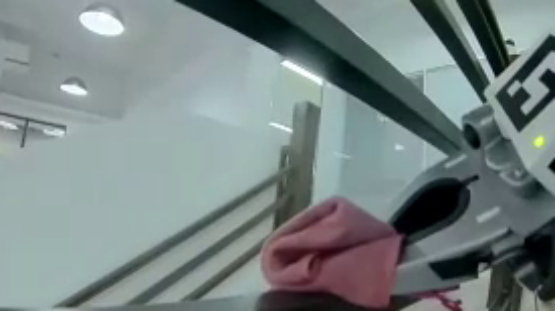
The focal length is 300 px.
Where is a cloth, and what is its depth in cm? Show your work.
Location: (329, 251)
Endpoints: (270, 237), (403, 262)
Span in pixels = √((403 − 270)² + (262 − 237)²) = 135 px
Physical span ≈ 8.4 cm
Distance from the camera = focal length × physical span ÷ span in pixels = 300 × 8.4 ÷ 135 = 18.7 cm
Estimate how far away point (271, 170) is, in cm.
192.9
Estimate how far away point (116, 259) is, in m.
1.273
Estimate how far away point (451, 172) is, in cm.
19.5
